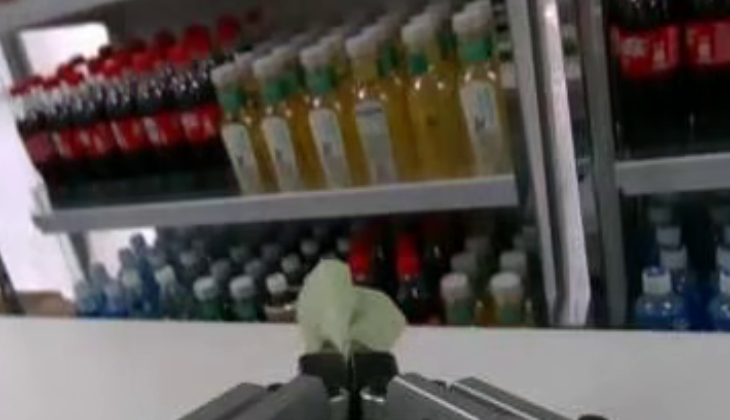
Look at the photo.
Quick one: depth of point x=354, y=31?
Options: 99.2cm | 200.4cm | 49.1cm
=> 99.2cm
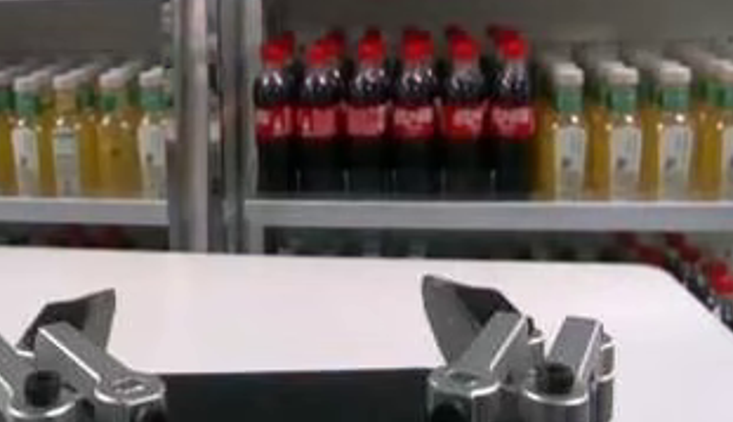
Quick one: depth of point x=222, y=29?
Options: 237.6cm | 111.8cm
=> 111.8cm
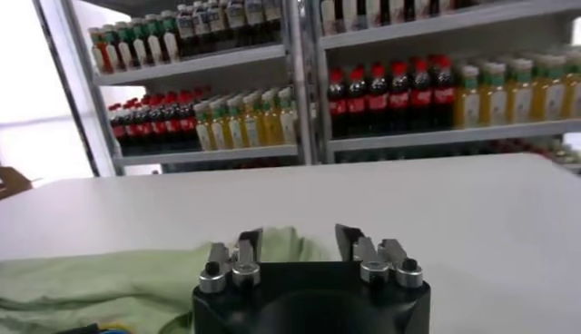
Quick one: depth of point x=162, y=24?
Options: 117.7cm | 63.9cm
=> 117.7cm
